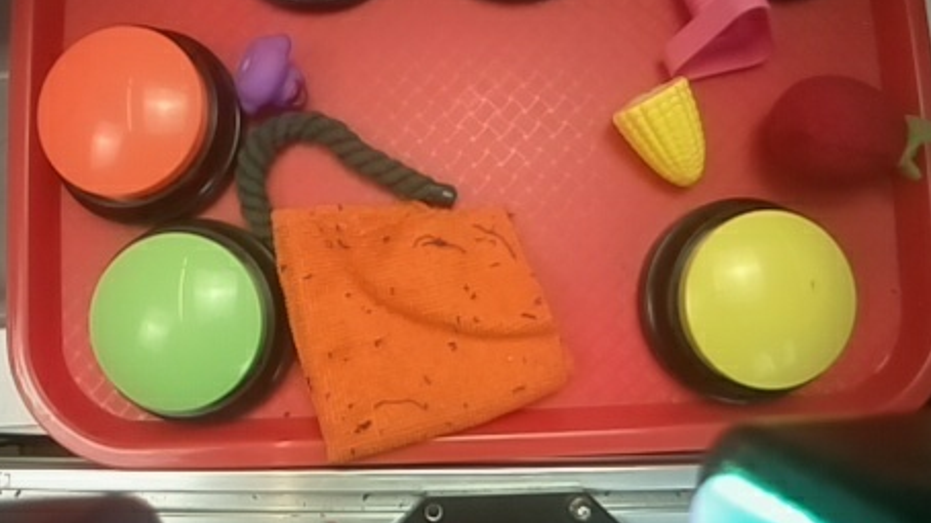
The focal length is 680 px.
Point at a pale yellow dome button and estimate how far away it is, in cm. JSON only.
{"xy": [767, 298], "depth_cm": 26.2}
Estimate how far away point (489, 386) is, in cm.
27.9
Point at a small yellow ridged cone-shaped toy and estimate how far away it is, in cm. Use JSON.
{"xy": [665, 130], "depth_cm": 27.7}
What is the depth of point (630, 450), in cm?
28.6
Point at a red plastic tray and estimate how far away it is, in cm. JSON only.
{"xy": [497, 99], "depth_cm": 30.0}
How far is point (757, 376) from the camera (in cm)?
26.4
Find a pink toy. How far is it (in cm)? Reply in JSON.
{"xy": [720, 15], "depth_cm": 26.6}
